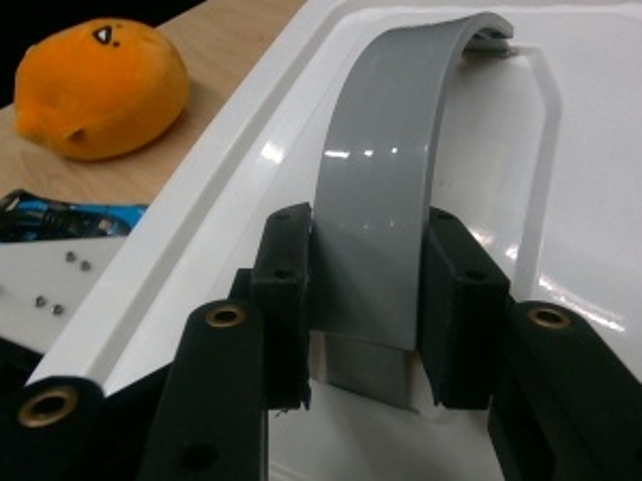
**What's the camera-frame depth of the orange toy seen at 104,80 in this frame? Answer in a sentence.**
From the viewpoint of this photo, the orange toy seen at 104,80 is 36.6 centimetres away.

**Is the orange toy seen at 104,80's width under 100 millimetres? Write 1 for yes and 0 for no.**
0

